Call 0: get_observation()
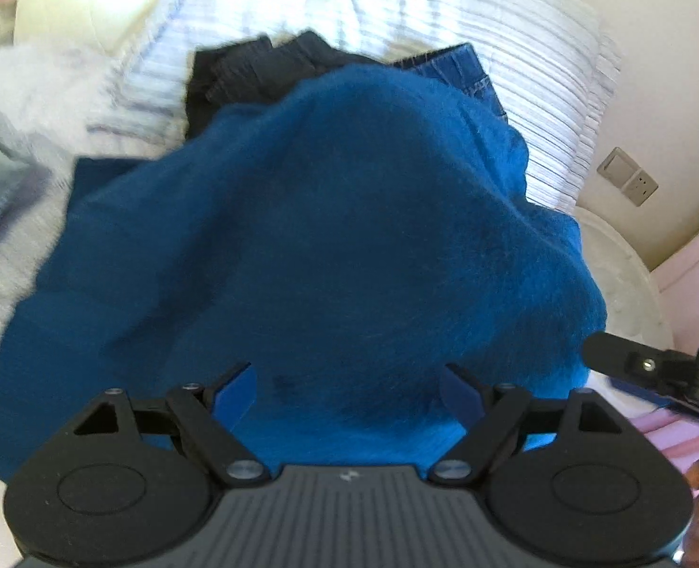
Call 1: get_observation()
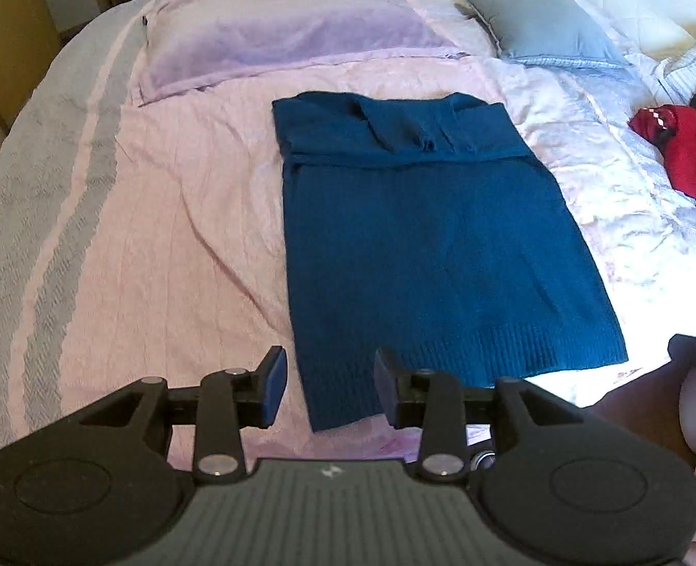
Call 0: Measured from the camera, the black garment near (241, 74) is 27 centimetres away.
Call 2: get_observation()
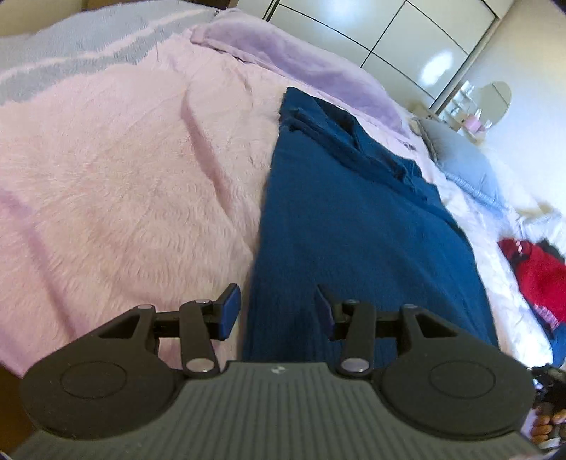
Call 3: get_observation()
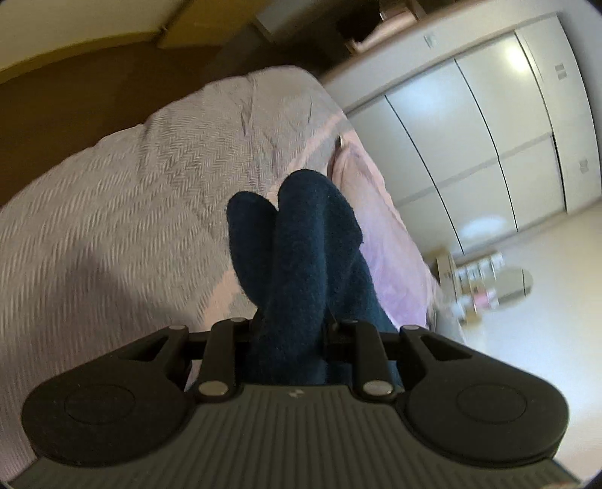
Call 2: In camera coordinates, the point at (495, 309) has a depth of 35 centimetres.
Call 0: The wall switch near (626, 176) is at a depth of 67 centimetres.
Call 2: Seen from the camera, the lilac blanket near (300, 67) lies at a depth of 58 centimetres.
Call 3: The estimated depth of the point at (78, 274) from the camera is 21 centimetres.
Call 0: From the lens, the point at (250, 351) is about 19 centimetres away.
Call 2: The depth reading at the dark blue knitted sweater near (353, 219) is 27 centimetres.
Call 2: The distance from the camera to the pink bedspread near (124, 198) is 17 centimetres.
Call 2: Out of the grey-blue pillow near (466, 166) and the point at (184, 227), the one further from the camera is the grey-blue pillow near (466, 166).
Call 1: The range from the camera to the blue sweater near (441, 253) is 46 centimetres.
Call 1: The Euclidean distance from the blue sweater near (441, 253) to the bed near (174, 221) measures 37 centimetres.
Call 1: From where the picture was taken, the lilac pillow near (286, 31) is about 65 centimetres away.
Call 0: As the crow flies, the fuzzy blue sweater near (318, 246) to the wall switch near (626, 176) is 91 centimetres.
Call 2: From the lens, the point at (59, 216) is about 14 centimetres away.
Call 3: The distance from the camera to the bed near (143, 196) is 30 centimetres.
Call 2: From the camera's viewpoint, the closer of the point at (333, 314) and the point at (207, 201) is the point at (333, 314).
